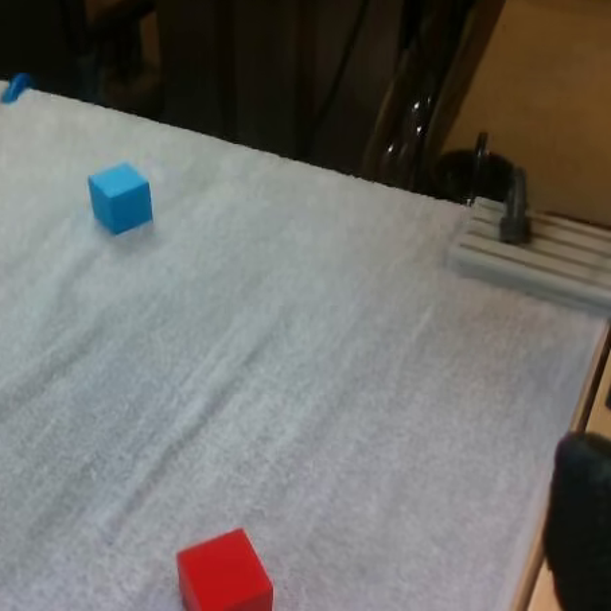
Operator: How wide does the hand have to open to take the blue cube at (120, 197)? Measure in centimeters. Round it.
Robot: about 5 centimeters
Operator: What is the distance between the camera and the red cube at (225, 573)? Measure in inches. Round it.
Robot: about 14 inches
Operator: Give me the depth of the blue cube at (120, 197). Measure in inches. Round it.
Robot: about 22 inches
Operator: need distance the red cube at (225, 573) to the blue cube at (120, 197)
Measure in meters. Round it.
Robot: about 0.30 meters
